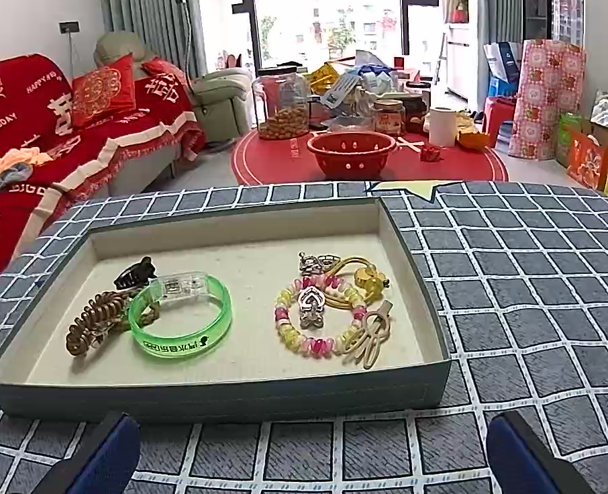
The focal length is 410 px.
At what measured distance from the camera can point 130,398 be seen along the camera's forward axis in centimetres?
19.7

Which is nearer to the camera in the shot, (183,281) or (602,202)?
(183,281)

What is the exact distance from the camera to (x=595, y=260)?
1.055ft

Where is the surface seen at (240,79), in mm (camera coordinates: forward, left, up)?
(2503, 407, 1091)

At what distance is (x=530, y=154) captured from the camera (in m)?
2.265

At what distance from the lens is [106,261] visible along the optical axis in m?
0.383

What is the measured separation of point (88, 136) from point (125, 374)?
157.6 centimetres

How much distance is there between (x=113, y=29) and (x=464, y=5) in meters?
3.393

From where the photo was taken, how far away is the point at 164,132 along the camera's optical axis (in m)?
1.877

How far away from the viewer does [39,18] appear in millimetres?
2000

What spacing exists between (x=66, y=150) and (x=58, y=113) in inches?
24.09

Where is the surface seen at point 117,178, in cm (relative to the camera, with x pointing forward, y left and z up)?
(148.1, 71.9, 28.3)

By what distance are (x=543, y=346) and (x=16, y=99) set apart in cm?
220.1

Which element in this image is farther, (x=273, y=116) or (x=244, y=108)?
(x=244, y=108)

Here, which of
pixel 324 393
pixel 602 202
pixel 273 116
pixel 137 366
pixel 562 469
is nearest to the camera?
pixel 562 469

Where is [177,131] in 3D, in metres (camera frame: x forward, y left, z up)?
(2.066, 0.664, 0.621)

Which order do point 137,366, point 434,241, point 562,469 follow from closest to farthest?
point 562,469
point 137,366
point 434,241

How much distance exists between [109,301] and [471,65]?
3.704 m

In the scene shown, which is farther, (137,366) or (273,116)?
(273,116)

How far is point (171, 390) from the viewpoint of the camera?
0.193 m

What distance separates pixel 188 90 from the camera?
224.1cm

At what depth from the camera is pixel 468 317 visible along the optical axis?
10.63 inches

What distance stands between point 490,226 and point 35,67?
2.349 m
